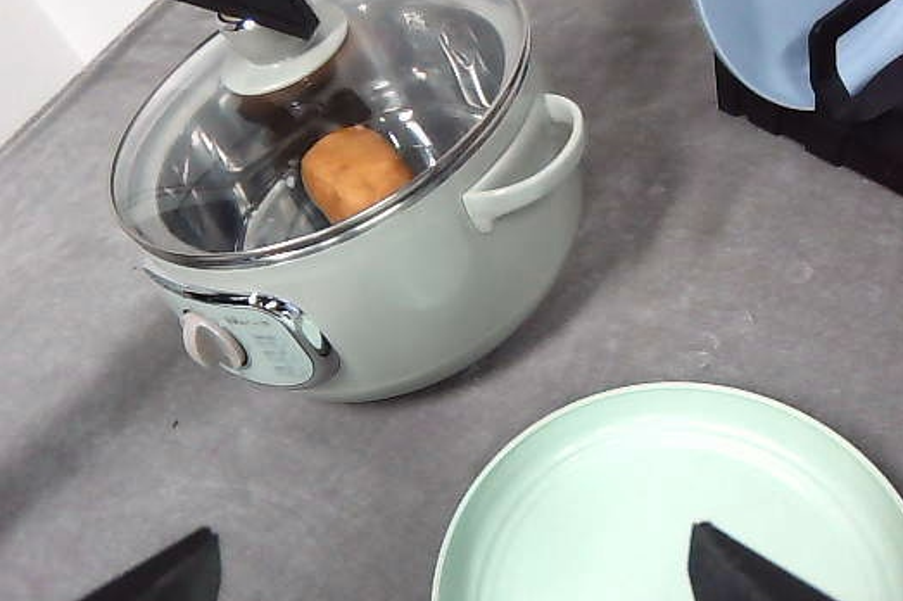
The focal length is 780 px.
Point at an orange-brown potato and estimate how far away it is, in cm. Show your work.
Location: (354, 168)
Opposite edges: (312, 197), (388, 143)
Size in the image = sqrt((388 - 312)^2 + (197 - 143)^2) = 93 px
Actual size: about 5.4 cm
Depth = focal length * actual size / size in the image = 780 * 5.4 / 93 = 45.3 cm
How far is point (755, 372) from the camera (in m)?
0.390
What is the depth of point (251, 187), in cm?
50.2
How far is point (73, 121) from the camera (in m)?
0.810
